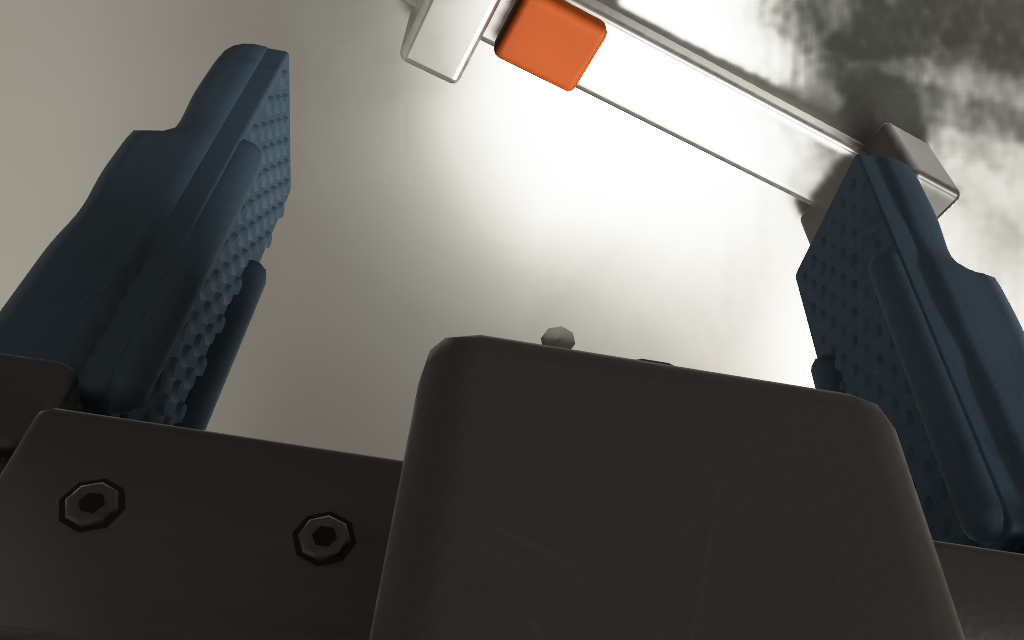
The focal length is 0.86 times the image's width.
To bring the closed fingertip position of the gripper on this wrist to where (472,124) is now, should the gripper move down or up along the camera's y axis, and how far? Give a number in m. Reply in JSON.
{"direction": "up", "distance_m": 0.026}

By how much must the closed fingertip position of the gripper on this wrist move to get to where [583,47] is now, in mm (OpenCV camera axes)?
(8, -37, 51)

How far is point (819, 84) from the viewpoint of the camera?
228 millimetres

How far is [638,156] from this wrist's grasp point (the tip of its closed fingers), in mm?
92

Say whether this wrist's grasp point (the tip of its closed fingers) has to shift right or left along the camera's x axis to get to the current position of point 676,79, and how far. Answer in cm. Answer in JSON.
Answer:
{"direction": "right", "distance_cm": 3.2}

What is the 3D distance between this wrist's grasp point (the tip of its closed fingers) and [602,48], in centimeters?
7.1

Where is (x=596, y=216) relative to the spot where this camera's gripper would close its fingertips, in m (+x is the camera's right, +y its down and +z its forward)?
(0.016, -0.004, 0.100)

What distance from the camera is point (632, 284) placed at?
272 millimetres

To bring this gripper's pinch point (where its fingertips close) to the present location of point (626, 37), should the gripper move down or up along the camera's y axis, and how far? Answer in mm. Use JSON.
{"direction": "up", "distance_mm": 41}

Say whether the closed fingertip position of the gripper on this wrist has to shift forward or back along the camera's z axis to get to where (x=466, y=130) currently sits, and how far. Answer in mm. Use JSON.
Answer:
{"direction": "forward", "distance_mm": 82}

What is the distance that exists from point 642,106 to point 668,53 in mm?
15

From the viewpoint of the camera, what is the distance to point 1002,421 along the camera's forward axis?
4.13 inches

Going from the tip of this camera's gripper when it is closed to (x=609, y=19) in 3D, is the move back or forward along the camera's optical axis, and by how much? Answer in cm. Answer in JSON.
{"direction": "forward", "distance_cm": 5.4}

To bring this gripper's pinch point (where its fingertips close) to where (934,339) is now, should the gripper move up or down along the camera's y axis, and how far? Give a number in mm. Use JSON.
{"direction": "down", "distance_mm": 29}

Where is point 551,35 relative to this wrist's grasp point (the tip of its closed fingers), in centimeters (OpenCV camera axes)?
(0.0, -4.0, 4.9)

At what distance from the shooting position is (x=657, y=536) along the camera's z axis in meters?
0.048

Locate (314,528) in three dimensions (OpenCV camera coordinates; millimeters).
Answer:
(-15, 16, 69)

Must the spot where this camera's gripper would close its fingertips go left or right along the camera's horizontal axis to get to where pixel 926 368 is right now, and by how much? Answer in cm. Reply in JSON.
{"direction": "right", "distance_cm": 4.4}

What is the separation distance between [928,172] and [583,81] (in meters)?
0.087

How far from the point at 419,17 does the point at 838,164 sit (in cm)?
11.6
